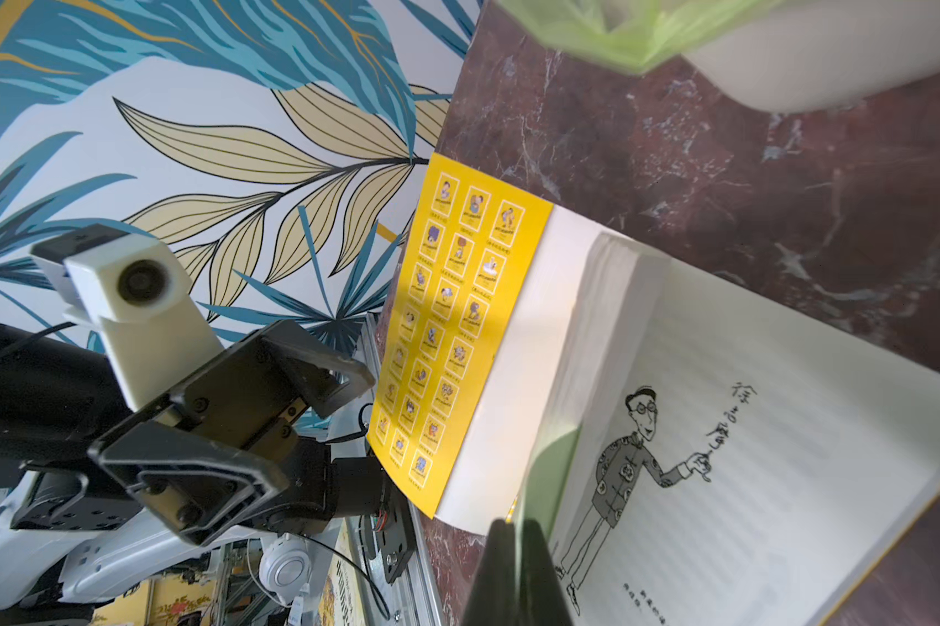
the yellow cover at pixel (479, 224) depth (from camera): 22.7 cm
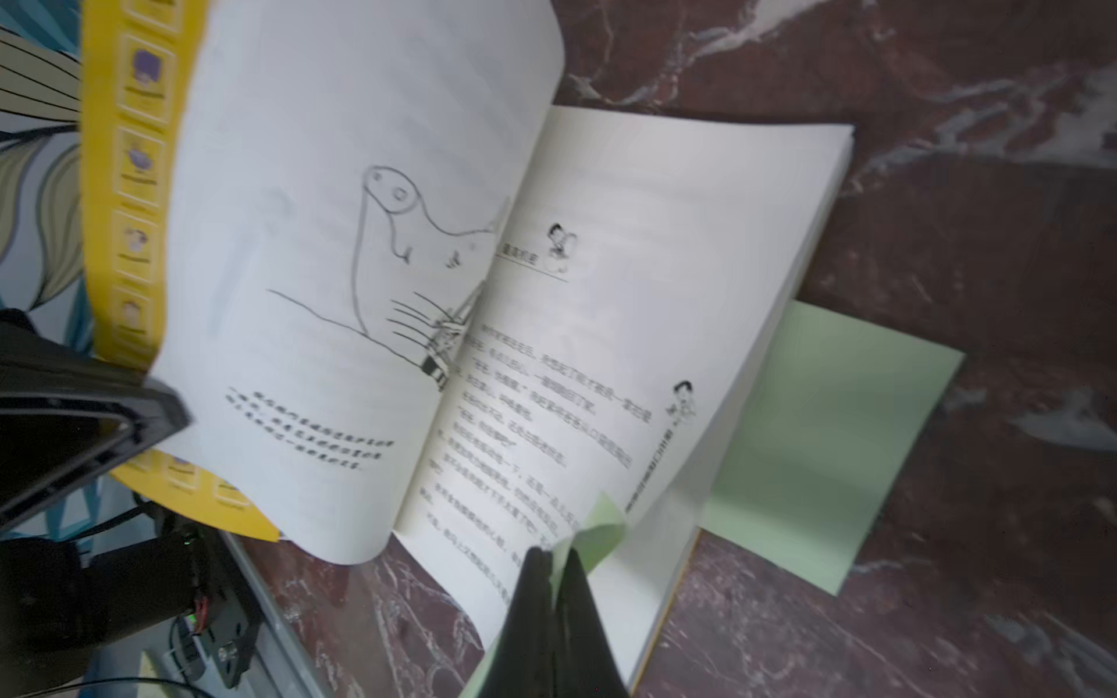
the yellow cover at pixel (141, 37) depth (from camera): 12.5 cm
